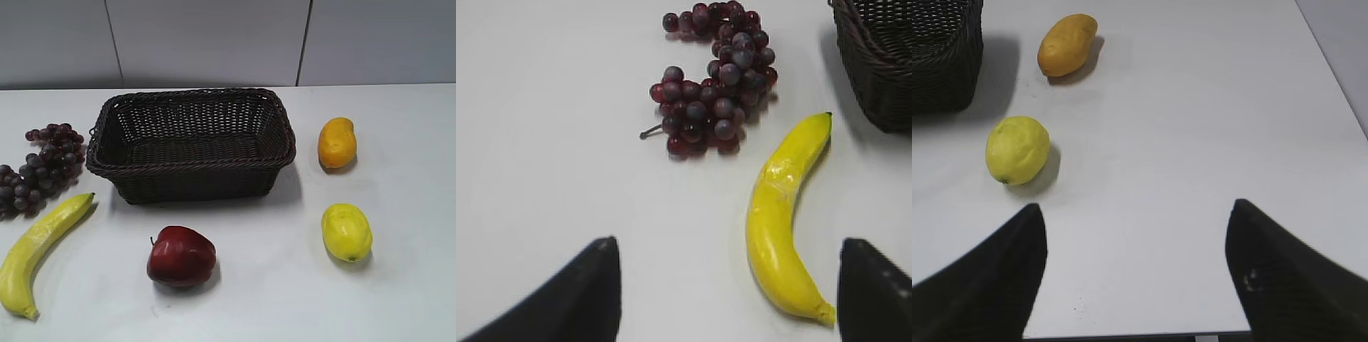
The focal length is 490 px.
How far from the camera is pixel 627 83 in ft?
1.724

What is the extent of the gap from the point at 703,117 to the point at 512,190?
17.7cm

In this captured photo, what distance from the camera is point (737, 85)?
461 millimetres

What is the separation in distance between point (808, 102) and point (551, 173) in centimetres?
25.6

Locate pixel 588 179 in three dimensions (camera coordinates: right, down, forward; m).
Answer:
(-0.084, 0.008, 0.443)

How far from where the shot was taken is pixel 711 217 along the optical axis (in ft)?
1.340

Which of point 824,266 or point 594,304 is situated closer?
point 594,304

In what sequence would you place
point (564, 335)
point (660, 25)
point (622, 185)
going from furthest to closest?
1. point (660, 25)
2. point (622, 185)
3. point (564, 335)

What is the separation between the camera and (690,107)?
0.442 meters

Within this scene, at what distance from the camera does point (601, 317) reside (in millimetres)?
107

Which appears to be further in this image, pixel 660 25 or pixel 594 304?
pixel 660 25

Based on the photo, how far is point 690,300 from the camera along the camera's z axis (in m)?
0.363

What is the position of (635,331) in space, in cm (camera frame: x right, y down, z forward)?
(-3.3, 11.0, 35.2)

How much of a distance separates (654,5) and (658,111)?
0.197 meters

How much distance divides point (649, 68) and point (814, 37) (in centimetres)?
19.5

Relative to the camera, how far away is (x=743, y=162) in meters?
0.444

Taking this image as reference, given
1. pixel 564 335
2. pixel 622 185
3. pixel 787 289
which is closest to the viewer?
pixel 564 335

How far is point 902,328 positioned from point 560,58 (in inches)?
20.87

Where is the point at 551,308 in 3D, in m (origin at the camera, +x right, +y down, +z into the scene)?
(-0.022, 0.023, 0.088)

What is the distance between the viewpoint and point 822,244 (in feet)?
1.262

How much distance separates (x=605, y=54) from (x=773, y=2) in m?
0.224

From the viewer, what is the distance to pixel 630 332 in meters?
0.352

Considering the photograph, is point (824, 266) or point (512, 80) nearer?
point (824, 266)
